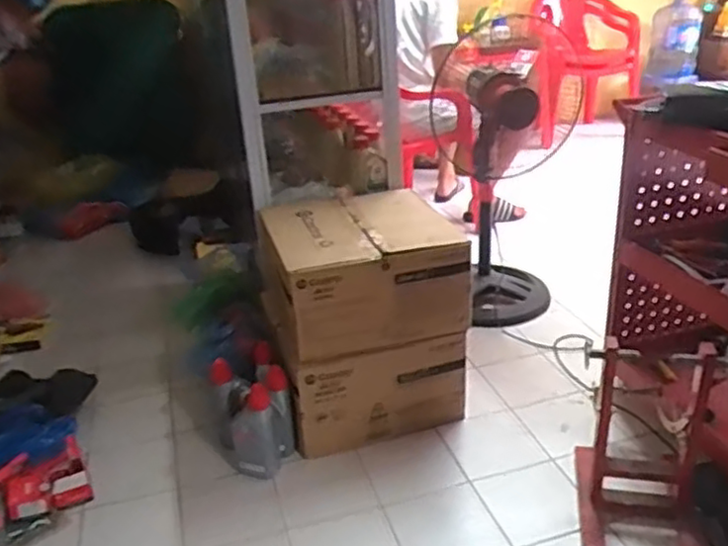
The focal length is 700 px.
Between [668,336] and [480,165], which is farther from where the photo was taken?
[480,165]

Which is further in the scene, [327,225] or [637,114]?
[327,225]

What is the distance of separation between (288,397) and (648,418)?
2.768 ft

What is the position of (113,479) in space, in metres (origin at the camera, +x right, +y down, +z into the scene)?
(-0.562, 0.462, 1.559)

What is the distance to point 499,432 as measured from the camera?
167.5cm

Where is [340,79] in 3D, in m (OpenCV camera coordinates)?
(-0.062, -0.514, 1.848)

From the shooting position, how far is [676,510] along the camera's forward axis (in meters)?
1.391

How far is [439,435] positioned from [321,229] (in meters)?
0.577

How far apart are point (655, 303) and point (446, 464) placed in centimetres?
70.2

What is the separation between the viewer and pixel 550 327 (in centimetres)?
219.5

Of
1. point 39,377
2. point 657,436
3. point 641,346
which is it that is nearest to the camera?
point 657,436

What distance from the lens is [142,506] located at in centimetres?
151.3

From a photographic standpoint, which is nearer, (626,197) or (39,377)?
(626,197)

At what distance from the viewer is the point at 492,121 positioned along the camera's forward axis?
6.876 feet

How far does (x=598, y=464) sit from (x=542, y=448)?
9.07 inches

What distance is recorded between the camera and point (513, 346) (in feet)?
6.805

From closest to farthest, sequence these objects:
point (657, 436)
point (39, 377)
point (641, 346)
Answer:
point (657, 436) → point (641, 346) → point (39, 377)

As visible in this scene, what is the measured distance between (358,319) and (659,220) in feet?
2.629

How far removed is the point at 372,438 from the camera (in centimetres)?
170.3

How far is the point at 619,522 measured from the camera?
1401 millimetres

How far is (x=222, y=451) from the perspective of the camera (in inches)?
64.86

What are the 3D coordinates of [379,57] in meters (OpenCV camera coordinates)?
(0.042, -0.583, 1.888)

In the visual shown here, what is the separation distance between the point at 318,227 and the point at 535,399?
2.389 feet
